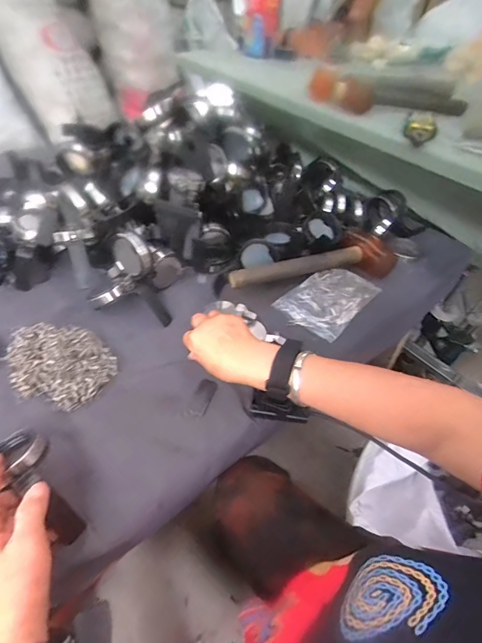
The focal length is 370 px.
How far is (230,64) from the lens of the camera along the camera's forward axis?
122.1 centimetres

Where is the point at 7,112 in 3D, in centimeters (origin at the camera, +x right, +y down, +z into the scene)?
(-117.8, -105.5, 185.7)

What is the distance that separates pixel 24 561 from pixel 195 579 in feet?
1.871

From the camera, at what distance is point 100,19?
191.0cm

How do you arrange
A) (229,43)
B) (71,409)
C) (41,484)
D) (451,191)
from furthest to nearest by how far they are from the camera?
(229,43), (451,191), (71,409), (41,484)

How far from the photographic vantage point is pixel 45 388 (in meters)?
0.458

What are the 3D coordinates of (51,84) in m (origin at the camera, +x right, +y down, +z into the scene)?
(-0.964, -1.205, 1.872)

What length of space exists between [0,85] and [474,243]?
2208 millimetres

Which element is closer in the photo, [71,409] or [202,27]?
[71,409]

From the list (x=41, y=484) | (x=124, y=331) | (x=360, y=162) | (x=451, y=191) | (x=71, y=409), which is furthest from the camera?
(x=360, y=162)

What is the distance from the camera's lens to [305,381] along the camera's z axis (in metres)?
0.391

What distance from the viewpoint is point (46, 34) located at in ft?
5.852

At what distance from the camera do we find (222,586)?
0.742 m

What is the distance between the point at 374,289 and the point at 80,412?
475 millimetres

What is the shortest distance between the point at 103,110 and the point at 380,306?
6.863 ft

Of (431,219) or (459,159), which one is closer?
(459,159)

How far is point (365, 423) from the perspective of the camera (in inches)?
14.92

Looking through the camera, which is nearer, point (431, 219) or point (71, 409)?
point (71, 409)

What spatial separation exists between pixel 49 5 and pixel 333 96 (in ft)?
6.630

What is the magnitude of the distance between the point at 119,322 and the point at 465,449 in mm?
460

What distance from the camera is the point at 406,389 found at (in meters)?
0.359

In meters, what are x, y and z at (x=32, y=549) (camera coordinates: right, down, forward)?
(-0.165, 0.181, 0.291)

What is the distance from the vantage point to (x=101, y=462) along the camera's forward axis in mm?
398
